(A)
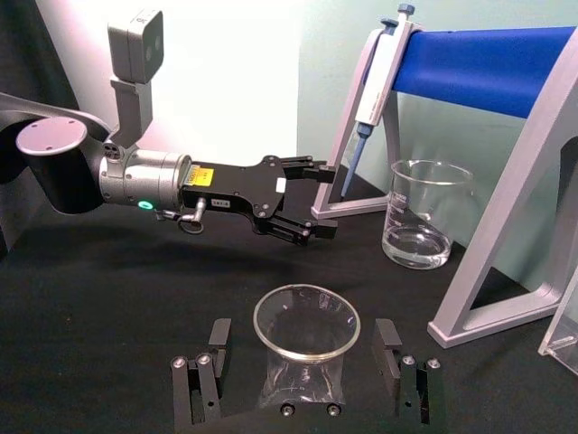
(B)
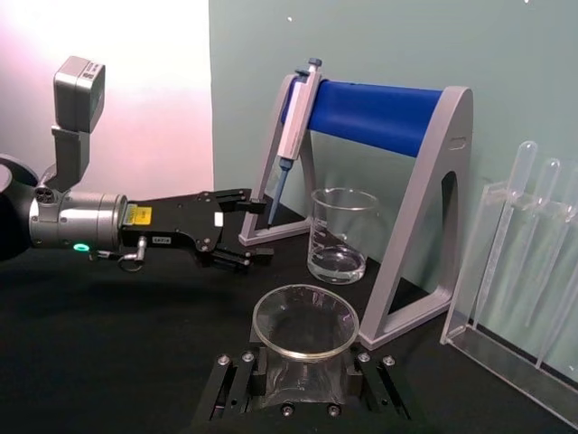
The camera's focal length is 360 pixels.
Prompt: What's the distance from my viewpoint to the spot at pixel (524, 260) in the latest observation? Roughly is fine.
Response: About 377 mm from the camera.

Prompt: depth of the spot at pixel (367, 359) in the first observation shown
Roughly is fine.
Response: The camera is 313 mm from the spot at pixel (367, 359) in the first observation shown.

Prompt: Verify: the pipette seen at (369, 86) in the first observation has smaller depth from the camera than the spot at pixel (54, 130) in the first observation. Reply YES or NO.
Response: NO

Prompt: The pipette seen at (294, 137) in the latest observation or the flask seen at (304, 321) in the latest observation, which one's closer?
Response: It looks like the flask is nearer.

